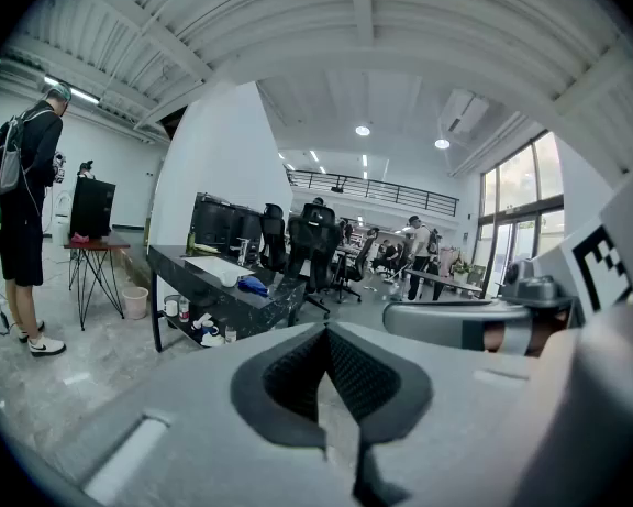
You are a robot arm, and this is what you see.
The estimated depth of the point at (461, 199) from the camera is 5139 millimetres.
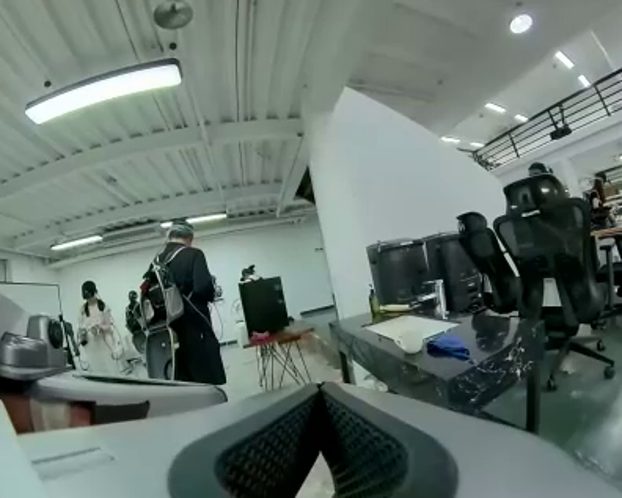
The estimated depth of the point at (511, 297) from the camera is 1395 millimetres.
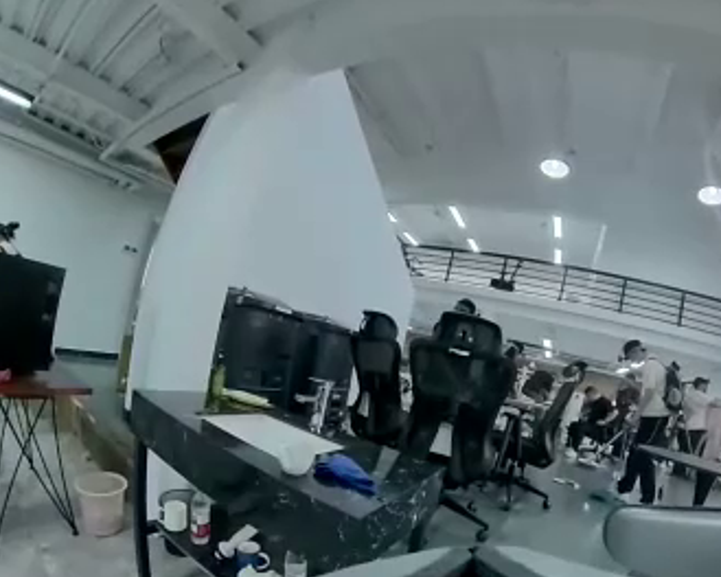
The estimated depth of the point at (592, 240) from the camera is 5850 millimetres.
